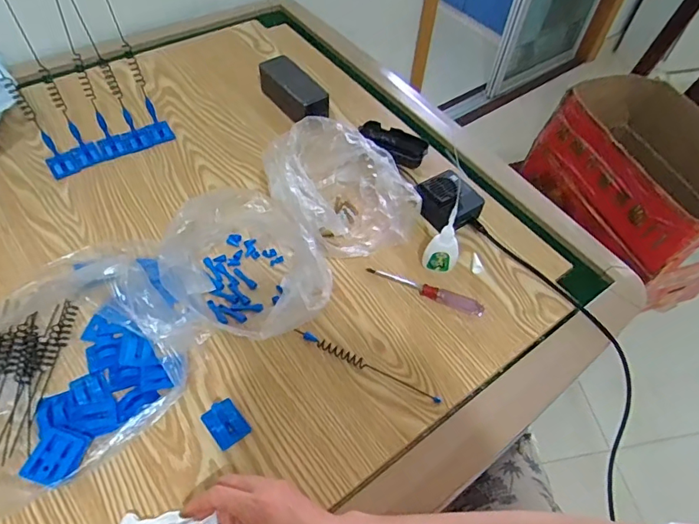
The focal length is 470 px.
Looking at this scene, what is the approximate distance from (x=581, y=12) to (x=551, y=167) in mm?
1516

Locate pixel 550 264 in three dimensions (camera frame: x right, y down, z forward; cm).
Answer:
(27.8, 0.5, 64.6)

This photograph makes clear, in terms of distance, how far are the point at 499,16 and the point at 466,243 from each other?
89.78 inches

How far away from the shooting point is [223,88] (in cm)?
81.5

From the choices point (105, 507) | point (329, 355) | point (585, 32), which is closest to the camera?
point (105, 507)

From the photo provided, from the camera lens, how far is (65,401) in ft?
1.582

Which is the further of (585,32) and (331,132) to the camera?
(585,32)

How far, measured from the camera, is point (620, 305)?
2.064 feet

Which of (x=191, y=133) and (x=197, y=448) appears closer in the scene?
(x=197, y=448)

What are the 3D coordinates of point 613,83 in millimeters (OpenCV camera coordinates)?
(589, -396, 1053)

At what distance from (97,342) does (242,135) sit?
0.375 m

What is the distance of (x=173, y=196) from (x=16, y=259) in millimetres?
201

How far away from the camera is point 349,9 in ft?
4.916

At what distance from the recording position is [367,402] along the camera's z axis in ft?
1.670

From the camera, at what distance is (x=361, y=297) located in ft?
1.922

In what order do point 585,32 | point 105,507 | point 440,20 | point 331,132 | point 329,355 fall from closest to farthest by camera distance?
point 105,507 < point 329,355 < point 331,132 < point 585,32 < point 440,20

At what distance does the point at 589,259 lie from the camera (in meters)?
0.656

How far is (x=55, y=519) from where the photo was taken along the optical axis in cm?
42.5

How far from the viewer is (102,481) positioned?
17.54 inches

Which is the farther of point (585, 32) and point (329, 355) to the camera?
point (585, 32)

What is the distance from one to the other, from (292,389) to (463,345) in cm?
20.7

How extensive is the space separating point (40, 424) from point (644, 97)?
121.9 cm

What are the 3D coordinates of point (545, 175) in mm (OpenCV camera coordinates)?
(439, -193, 1054)
